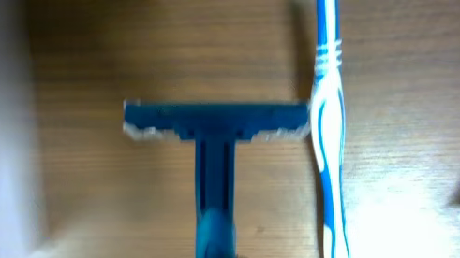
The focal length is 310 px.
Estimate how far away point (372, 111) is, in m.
0.149
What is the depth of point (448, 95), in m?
0.143
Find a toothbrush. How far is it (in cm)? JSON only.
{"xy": [328, 99], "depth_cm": 13.6}
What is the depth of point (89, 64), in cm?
15.7
